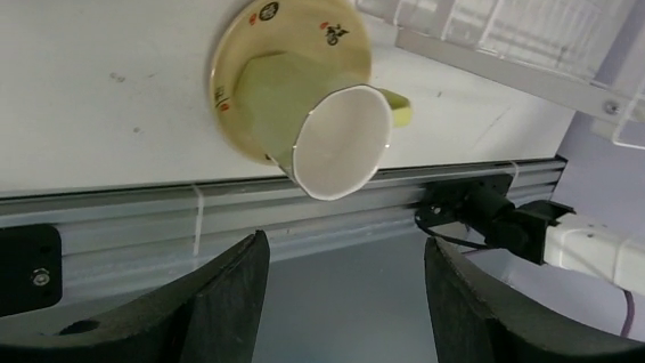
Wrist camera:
> The cup located at (320, 123) — depth?
[A] 0.207 m [B] 0.567 m [C] 0.343 m [D] 0.125 m
C
> How wide is the cup located at (320, 123) from the gripper's point of view?
[A] 0.047 m [B] 0.131 m [C] 0.219 m [D] 0.079 m
D
> Check the length of the cup located at (320, 123).
[A] 0.030 m [B] 0.127 m [C] 0.049 m [D] 0.079 m
B
